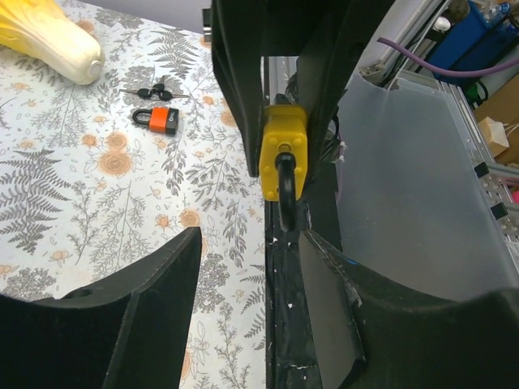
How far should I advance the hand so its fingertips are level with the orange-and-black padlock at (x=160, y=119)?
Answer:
approx. 34.3 centimeters
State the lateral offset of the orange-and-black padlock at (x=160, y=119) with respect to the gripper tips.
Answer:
left: 15.0 centimeters
